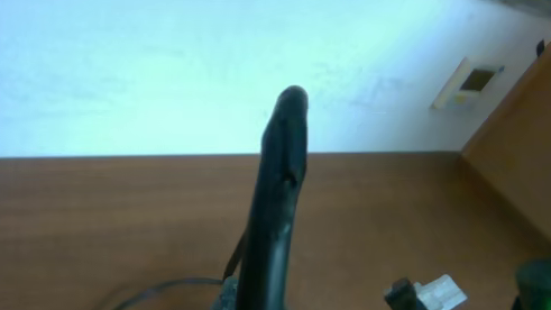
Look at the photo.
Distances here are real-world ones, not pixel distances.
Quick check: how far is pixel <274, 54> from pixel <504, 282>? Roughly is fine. 59 centimetres
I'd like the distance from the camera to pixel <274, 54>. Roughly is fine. 59 centimetres
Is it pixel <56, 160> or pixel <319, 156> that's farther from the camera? Pixel <319, 156>
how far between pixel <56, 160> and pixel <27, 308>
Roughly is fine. 25 centimetres
